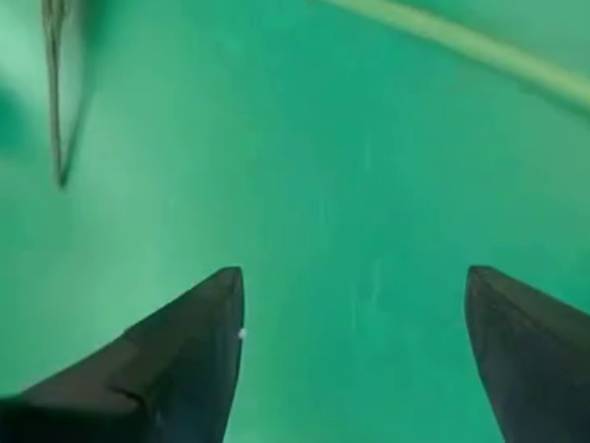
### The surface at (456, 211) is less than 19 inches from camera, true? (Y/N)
Y

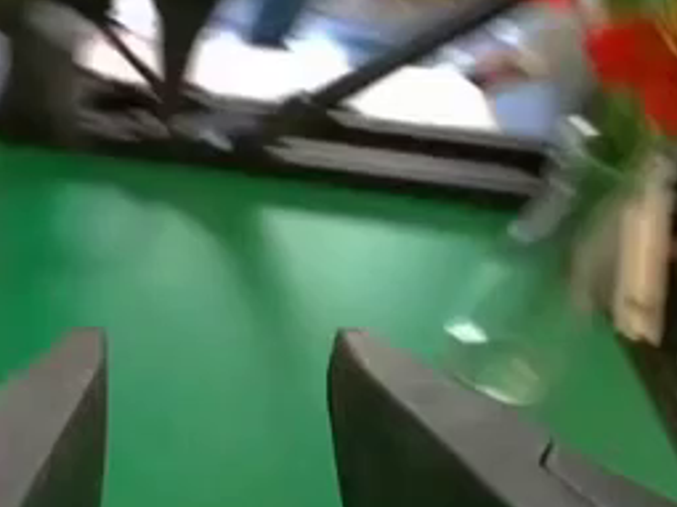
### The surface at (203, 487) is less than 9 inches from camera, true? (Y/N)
N

